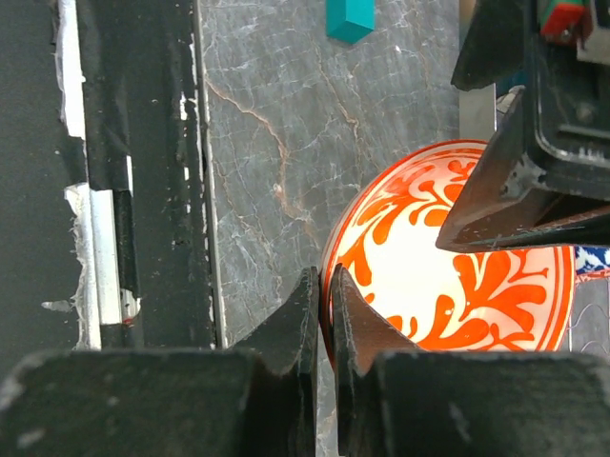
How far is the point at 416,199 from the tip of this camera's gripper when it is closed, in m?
0.056

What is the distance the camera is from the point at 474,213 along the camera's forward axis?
119mm

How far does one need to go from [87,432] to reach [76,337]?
0.666 ft

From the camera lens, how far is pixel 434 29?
0.350m

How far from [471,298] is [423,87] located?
0.704 ft

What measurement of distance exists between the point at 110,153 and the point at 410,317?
173 mm

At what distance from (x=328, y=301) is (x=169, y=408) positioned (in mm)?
77

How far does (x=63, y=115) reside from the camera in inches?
8.13

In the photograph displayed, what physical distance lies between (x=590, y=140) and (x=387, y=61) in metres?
0.278

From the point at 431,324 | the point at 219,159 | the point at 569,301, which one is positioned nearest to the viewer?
the point at 569,301

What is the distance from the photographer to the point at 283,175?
0.894 ft

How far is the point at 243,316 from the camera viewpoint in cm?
25.6

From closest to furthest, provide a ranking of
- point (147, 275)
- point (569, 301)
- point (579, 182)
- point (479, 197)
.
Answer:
point (579, 182), point (479, 197), point (569, 301), point (147, 275)

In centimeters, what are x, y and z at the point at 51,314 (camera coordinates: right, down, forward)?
(-12.0, 4.1, 20.2)

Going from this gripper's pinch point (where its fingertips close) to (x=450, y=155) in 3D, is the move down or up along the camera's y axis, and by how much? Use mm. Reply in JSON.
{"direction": "up", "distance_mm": 45}

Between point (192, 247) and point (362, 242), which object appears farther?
point (192, 247)

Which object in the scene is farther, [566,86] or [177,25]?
[177,25]

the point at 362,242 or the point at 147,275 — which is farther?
the point at 147,275

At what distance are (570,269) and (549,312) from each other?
21 millimetres

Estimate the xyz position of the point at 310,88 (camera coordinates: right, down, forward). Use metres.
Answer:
(0.004, -0.097, 0.285)

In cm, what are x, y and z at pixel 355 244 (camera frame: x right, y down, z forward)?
(2.1, 0.7, 17.3)

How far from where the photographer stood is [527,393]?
3.1cm

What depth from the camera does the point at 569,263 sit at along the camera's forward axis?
16.6 cm

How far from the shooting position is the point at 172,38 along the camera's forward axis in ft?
0.780

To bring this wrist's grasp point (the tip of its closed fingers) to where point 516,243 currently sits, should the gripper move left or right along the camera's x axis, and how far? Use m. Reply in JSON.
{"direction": "right", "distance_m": 0.061}

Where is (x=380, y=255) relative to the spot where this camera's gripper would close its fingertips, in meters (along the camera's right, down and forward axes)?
(0.026, -0.005, 0.034)

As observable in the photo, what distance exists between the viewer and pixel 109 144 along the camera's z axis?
220mm
